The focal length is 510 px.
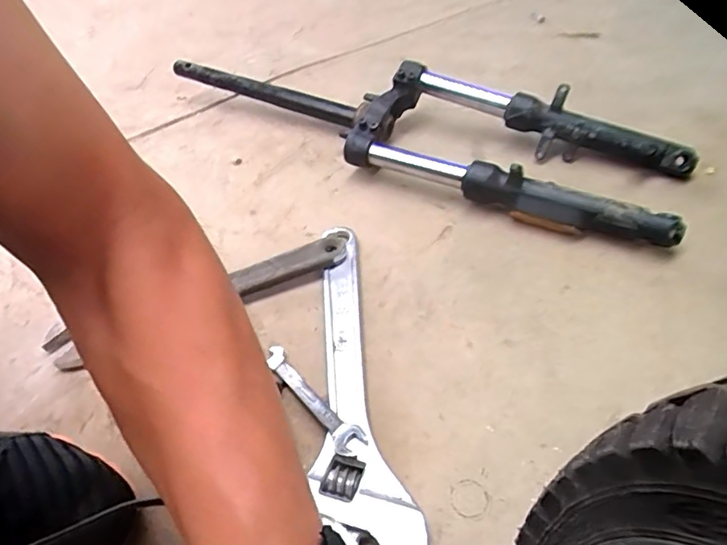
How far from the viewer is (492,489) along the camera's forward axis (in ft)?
1.217

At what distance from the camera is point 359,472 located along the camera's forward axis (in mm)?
378

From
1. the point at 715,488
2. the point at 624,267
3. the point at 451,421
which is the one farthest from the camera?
the point at 624,267

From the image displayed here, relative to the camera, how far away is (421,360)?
45.4 cm

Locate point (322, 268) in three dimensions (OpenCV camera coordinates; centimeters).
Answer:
(-4.2, -0.4, 51.9)

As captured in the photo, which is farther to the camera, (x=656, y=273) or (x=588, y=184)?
(x=588, y=184)

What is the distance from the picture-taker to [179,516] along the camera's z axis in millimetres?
206

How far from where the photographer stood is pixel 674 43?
718 millimetres

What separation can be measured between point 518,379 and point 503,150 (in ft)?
1.103

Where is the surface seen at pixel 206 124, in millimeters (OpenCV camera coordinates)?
(-237, -222, 770)

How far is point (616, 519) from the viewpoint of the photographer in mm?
143

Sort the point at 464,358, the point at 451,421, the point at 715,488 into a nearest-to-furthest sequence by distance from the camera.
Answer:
1. the point at 715,488
2. the point at 451,421
3. the point at 464,358

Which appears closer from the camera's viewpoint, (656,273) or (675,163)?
(656,273)

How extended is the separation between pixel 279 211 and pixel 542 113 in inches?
13.31

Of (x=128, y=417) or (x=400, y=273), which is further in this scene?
(x=400, y=273)

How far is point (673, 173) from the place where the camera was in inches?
23.05

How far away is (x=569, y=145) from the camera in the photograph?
2.034 feet

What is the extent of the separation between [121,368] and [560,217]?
0.444m

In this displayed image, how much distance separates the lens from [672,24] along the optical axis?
28.42 inches

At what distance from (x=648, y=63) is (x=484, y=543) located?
73.6 centimetres

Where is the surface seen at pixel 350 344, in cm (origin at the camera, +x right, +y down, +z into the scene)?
(-1.2, 6.5, 46.2)

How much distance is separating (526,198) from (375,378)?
0.249m

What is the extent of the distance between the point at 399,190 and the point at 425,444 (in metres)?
0.320
